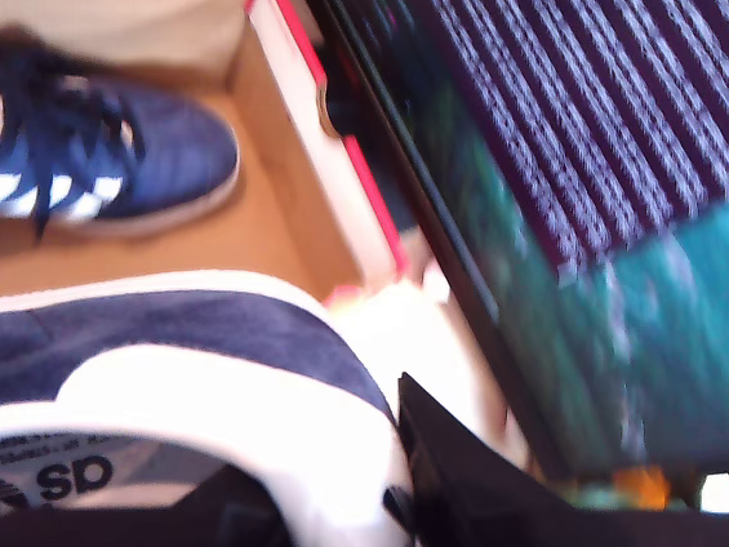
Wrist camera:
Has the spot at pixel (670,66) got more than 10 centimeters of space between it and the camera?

Yes.

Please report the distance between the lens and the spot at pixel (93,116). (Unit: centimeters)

32.3 centimeters.

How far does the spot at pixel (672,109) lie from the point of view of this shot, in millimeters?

244 millimeters.

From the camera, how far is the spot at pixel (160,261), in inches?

15.1 inches.

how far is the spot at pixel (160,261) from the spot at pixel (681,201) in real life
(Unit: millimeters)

299 millimeters.

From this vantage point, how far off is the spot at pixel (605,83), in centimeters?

25.7 centimeters.

